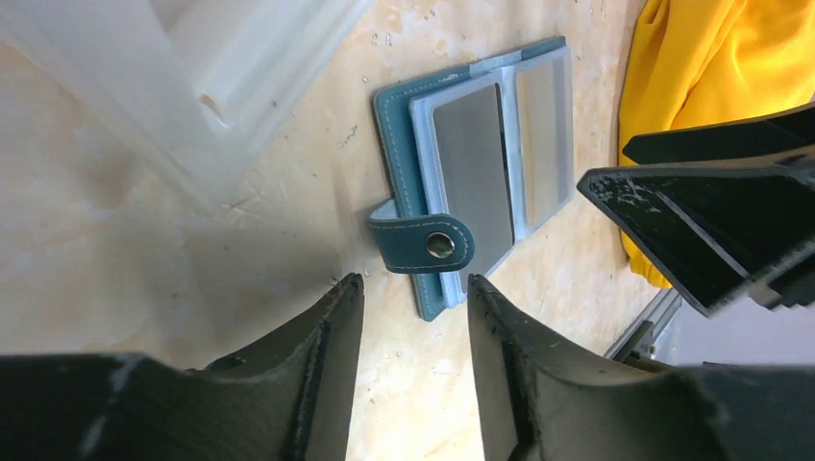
- Report the distance the card holder @ (436, 218) lies ahead of the fingertips along the gripper's heading. Answer in mm. No need to be exact.
= 8
- State the lateral offset of the yellow cloth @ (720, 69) with respect to the gripper tips. Answer in mm. No need to be exact.
= right by 236
- Find the left/right offset of the card holder @ (436, 218) relative to the tips of the gripper. Answer in mm. No need to be exact.
= right by 7
- What's the range from the camera to the yellow cloth in mm? No need to be exact.
= 317
